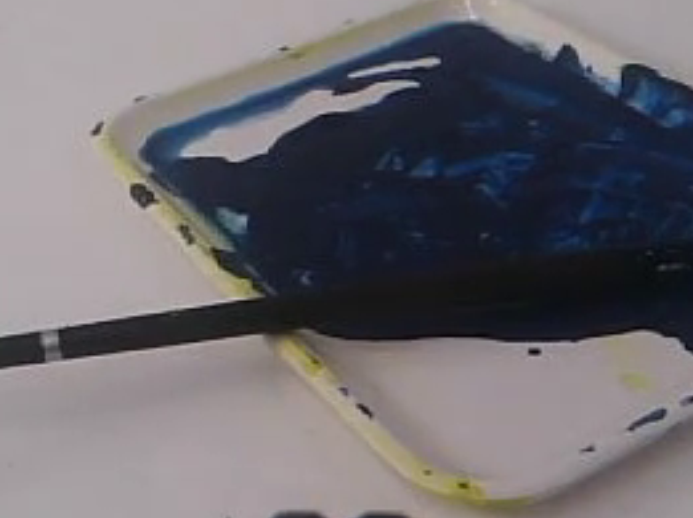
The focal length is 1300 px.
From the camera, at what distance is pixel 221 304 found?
0.42m

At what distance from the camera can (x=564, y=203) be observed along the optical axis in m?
0.44

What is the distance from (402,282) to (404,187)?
0.197 feet

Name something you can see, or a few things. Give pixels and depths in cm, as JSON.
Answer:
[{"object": "tray", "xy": [542, 426], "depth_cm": 35.5}]

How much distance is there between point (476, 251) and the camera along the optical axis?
0.42m

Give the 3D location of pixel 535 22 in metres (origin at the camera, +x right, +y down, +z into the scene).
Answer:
(0.077, -0.097, 0.537)

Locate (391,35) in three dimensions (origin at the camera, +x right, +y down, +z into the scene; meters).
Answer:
(0.019, -0.095, 0.555)

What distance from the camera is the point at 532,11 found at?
539 mm

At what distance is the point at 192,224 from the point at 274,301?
2.77 inches

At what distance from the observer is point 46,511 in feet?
1.14

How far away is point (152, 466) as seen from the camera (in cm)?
35.8

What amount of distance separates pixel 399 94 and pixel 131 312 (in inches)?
6.11

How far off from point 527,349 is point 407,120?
0.461 feet

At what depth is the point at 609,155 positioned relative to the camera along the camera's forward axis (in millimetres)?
464

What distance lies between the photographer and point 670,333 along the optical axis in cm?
38.2

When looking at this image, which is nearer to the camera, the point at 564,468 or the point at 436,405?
the point at 564,468

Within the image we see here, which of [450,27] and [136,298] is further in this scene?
[450,27]
